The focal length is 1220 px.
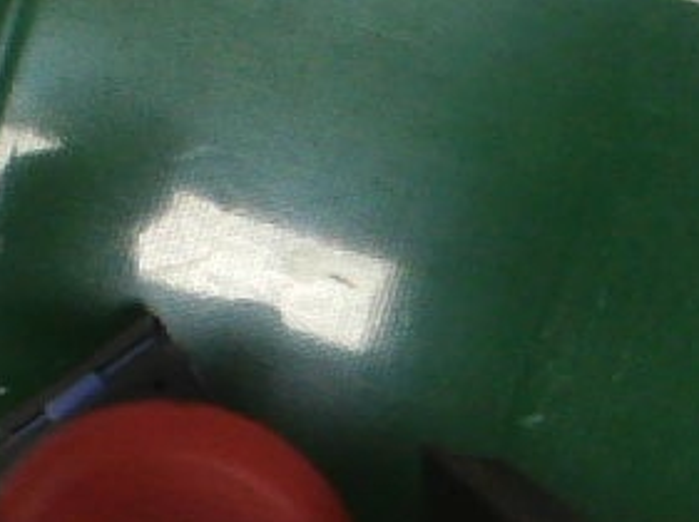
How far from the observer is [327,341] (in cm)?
19.4

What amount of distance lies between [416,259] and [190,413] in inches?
2.67

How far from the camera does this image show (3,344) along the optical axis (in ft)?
0.598

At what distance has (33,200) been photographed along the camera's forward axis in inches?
7.18

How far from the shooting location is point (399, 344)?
19.6 centimetres

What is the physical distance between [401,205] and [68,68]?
0.183 ft

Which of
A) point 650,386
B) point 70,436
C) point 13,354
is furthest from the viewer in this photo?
point 650,386

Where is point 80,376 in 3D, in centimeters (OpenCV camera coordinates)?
(-4.0, 1.7, 17.8)

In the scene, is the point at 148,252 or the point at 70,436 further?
the point at 148,252

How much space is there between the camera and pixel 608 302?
20.3 centimetres

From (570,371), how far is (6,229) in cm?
9.2

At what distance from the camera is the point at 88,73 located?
7.21 inches

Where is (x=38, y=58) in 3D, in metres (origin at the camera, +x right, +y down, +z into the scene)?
(-0.047, -0.031, 0.182)

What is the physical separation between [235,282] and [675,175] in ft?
0.235

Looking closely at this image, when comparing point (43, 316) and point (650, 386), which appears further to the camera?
point (650, 386)

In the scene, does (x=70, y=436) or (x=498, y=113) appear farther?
(x=498, y=113)

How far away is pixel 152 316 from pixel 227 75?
0.039 m

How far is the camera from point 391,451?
7.74 inches

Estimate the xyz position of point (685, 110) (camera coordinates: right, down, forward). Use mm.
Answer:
(52, -24, 203)

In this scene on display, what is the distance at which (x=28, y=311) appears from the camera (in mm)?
183

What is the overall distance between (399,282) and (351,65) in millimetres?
35

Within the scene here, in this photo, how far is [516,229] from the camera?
0.653 feet

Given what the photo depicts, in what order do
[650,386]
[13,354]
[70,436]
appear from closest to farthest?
[70,436]
[13,354]
[650,386]
